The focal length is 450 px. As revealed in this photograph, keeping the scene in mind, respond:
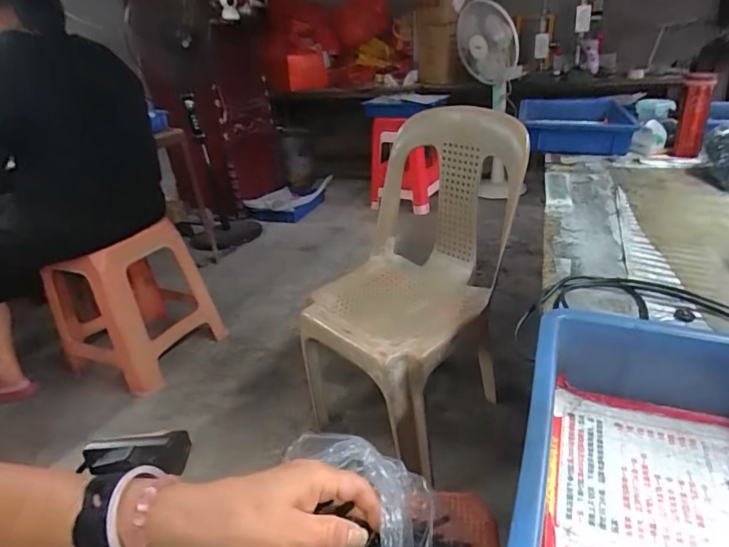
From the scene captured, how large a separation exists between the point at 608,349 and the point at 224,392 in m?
1.293

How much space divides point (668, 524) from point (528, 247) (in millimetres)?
1927

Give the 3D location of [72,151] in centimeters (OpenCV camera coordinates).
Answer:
(-84.5, -35.6, 143.2)

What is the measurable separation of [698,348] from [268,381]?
1.321m

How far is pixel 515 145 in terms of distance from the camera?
39.80 inches

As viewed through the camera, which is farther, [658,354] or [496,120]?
[496,120]

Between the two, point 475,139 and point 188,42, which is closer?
point 475,139

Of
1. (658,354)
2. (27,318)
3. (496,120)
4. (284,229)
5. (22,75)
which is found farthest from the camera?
(284,229)

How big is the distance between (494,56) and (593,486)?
8.861ft

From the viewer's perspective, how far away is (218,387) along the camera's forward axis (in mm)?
1498

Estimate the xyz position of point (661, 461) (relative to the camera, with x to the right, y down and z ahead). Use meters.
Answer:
(0.221, 0.139, 0.316)

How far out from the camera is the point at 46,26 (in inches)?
49.98

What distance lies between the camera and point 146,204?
1546 mm

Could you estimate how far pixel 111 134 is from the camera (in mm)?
1456

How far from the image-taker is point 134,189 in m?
1.528

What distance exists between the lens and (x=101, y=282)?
1.395m

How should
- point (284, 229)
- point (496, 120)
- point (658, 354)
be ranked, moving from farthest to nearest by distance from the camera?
point (284, 229) → point (496, 120) → point (658, 354)

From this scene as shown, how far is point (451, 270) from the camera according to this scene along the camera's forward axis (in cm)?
112.7

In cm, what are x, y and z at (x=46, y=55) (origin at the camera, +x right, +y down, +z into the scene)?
(-83.1, -57.8, 130.1)

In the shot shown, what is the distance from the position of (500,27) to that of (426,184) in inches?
35.41

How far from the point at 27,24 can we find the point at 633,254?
1509 millimetres

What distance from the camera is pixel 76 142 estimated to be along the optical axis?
1427 mm

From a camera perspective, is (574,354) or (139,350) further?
(139,350)
